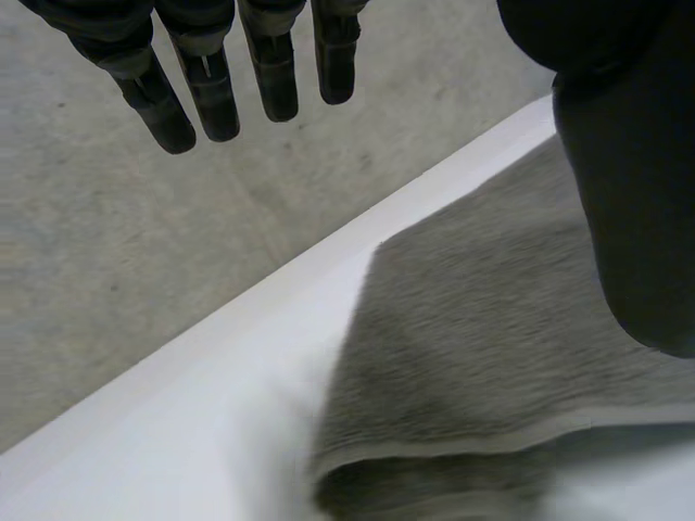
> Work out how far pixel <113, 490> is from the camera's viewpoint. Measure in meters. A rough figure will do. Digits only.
0.30
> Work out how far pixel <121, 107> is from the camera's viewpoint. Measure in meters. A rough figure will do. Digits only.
0.54
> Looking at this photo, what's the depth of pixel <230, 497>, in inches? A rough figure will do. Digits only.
9
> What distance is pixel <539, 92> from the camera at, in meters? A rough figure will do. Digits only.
0.90
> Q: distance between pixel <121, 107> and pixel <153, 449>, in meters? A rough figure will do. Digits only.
0.42
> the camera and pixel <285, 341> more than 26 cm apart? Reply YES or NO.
YES
